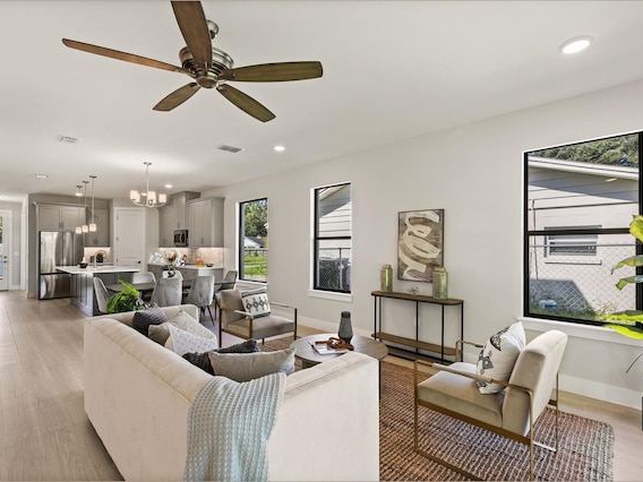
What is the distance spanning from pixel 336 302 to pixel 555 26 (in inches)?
162

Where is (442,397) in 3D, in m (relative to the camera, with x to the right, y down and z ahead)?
(0.80, 1.04, 2.33)

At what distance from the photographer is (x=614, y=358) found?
309 centimetres

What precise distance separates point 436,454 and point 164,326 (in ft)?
6.49

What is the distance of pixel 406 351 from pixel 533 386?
2542 mm

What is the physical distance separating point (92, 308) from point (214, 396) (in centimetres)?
643

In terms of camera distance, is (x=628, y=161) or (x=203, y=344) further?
(x=628, y=161)

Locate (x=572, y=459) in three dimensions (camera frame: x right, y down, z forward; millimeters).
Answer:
(1612, 1410, 2286)

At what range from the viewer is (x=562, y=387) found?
338 centimetres

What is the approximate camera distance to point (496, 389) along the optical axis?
85.6 inches

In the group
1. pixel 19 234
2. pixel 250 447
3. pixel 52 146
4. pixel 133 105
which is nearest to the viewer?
pixel 250 447

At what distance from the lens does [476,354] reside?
395 centimetres

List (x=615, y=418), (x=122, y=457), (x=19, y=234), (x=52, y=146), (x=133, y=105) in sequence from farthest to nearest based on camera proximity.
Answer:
(x=19, y=234)
(x=52, y=146)
(x=133, y=105)
(x=615, y=418)
(x=122, y=457)

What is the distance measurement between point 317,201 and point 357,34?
3.75 metres

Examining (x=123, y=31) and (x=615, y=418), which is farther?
(x=615, y=418)

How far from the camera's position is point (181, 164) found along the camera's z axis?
5.79 meters

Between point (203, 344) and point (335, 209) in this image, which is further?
point (335, 209)

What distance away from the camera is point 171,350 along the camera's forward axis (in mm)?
1972

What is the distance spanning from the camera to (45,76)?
2742mm

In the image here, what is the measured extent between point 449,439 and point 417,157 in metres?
3.17

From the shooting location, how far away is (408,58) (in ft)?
8.45

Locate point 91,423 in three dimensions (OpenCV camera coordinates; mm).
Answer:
(-1719, 1360, 2544)

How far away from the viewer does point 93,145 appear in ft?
15.1
